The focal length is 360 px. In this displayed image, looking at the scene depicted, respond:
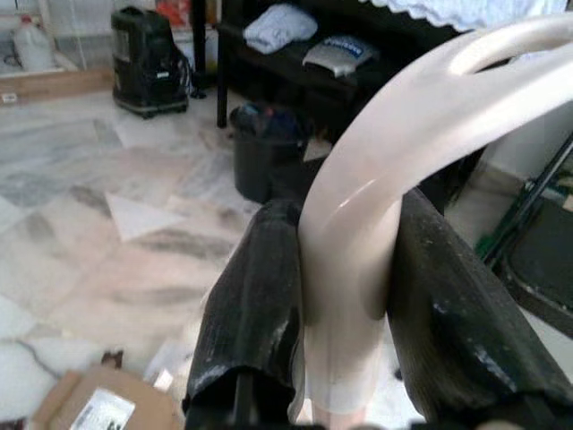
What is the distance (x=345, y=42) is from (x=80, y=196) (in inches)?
39.18

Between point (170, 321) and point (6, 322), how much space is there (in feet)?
1.204

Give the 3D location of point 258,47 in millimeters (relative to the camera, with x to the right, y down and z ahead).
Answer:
(-100, -558, 1227)

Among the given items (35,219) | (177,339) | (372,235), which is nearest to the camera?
(372,235)

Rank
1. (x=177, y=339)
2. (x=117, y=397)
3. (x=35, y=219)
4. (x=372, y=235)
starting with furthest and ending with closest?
(x=35, y=219) → (x=177, y=339) → (x=117, y=397) → (x=372, y=235)

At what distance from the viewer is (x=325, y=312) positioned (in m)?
0.078

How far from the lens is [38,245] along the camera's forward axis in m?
0.991

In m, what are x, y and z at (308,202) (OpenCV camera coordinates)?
(0.004, -0.002, 0.072)

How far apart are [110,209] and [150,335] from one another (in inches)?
18.94

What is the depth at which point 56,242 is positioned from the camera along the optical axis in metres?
1.011

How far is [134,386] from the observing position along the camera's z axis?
69.4 cm

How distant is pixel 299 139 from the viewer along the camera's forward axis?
114.8cm

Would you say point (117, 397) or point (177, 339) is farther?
point (177, 339)

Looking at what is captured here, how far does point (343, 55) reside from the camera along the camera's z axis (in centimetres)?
113.2

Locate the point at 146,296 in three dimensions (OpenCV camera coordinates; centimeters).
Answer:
(-36.1, 21.9, 92.0)

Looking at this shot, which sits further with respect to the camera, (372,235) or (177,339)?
(177,339)

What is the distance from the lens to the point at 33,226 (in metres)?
1.045

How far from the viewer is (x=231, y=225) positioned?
1.164m

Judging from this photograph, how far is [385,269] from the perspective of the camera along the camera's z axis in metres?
0.072

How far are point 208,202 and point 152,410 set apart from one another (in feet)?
2.247

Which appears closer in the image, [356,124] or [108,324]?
[356,124]

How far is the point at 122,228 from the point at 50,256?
0.194 m

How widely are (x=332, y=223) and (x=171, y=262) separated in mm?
1016
